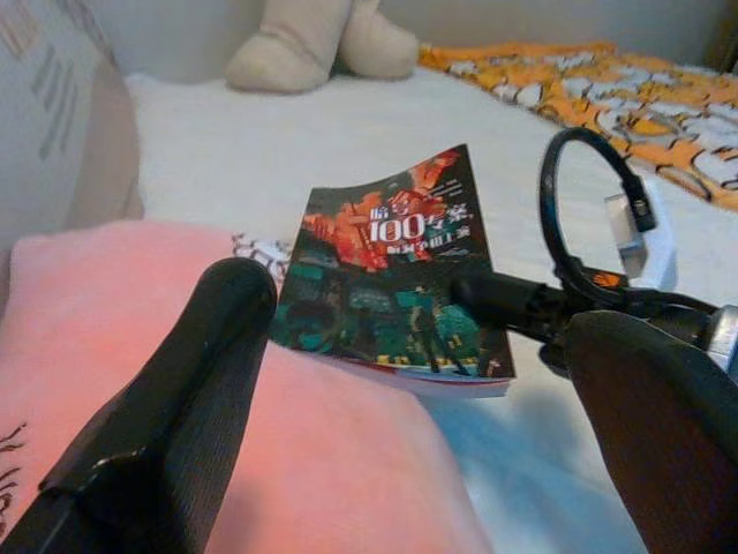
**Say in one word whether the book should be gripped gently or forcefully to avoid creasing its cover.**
Gently

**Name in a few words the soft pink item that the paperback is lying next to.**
A pink pillow

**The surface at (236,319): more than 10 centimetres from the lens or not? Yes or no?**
no

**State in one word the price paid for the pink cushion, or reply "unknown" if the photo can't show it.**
Unknown

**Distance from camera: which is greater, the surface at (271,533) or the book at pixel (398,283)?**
the book at pixel (398,283)

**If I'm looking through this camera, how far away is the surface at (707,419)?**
6.3 centimetres

